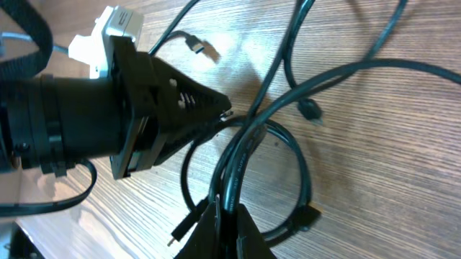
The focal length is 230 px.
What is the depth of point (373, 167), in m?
0.192
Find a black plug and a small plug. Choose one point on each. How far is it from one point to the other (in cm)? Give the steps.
Black plug: pixel (310, 108), depth ≈ 21.9 cm
Small plug: pixel (194, 43), depth ≈ 30.3 cm
Offset across the image ≈ 15.1 cm
Depth offset = 30.3 − 21.9 = 8.4 cm
Straight-line distance = √(offset across the image² + depth offset²) = √(15.1² + 8.4²) = 17.3 cm
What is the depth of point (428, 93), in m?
0.174
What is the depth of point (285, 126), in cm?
23.4
